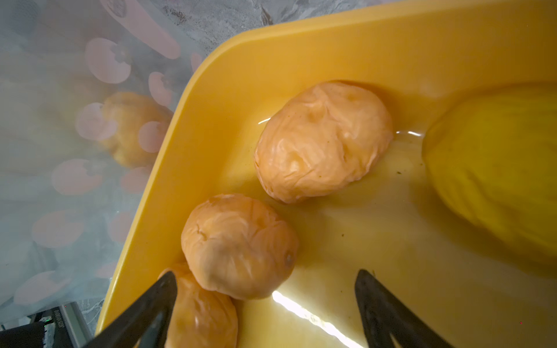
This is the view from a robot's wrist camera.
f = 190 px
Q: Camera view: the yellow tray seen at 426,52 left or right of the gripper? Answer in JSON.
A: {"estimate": "right"}
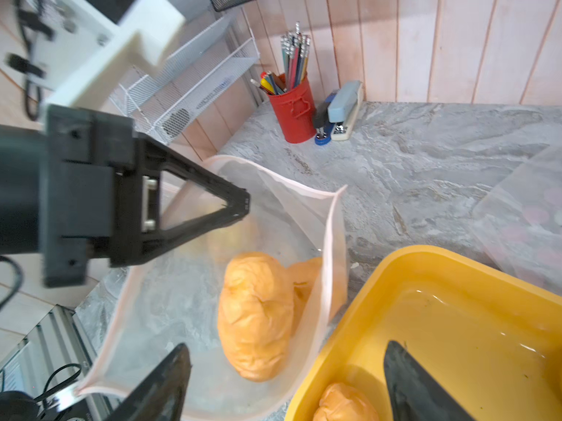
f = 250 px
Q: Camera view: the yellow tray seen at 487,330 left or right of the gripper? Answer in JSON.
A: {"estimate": "right"}
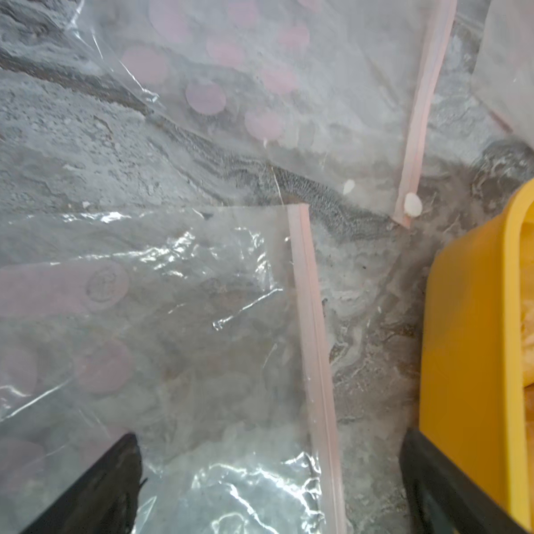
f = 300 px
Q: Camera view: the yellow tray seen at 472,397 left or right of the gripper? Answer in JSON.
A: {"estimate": "right"}
